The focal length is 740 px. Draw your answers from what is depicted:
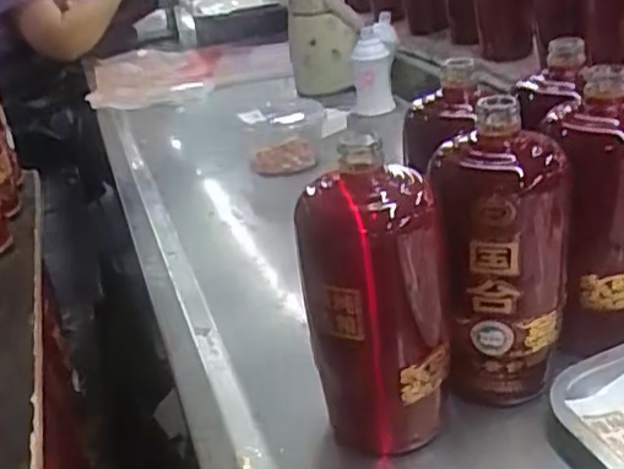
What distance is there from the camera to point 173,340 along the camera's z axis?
58.3cm

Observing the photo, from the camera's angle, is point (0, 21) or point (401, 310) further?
point (0, 21)

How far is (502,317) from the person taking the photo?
44.7cm

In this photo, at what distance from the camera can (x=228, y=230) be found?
167.9 cm

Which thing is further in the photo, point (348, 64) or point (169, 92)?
point (169, 92)

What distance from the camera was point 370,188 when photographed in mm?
397

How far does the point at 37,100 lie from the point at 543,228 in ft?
4.501

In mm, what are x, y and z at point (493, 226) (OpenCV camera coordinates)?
(102, -4, 417)

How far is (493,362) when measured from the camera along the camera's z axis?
0.467 metres

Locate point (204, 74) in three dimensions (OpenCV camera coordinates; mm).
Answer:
(-207, -307, 1412)

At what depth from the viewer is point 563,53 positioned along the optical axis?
1.816 feet

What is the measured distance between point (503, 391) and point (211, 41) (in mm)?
1253

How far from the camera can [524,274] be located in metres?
0.436

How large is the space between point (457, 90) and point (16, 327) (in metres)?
0.379

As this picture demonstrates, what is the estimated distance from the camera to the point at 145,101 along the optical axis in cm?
135.1

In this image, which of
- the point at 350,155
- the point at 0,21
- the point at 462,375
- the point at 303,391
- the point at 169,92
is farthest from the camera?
the point at 303,391

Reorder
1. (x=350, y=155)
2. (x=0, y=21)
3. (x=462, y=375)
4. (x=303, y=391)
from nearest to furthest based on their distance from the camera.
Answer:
(x=350, y=155) → (x=462, y=375) → (x=0, y=21) → (x=303, y=391)

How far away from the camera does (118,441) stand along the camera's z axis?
89.2cm

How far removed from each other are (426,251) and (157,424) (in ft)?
1.926

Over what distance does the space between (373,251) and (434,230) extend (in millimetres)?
46

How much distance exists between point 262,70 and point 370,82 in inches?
9.96

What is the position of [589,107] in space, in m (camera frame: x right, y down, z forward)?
(0.182, -0.083, 0.487)
